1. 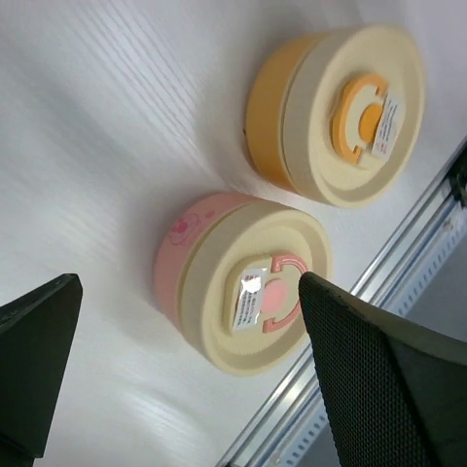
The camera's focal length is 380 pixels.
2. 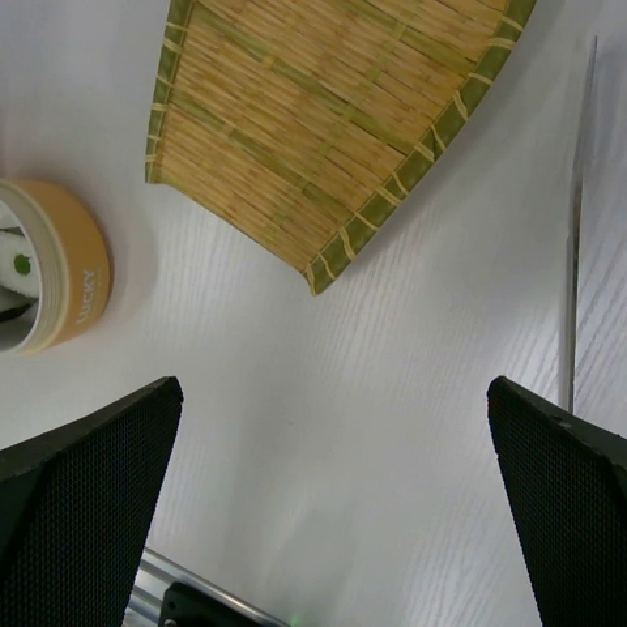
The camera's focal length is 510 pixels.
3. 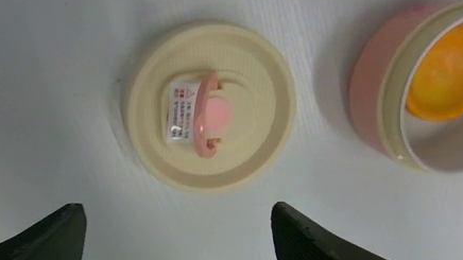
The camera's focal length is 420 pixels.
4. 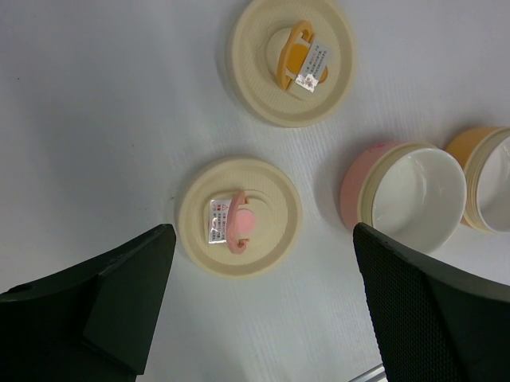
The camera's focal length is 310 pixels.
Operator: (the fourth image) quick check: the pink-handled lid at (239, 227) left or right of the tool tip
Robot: The lateral correction needed for the pink-handled lid at (239, 227) is to the left.
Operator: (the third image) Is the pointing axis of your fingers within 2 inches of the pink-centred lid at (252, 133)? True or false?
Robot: false
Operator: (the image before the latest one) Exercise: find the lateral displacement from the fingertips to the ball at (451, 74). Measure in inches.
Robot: The arm's lateral step to align the jaws with the ball at (451, 74) is 7.1 inches to the right.
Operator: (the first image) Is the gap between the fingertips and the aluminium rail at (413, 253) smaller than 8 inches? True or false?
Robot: false
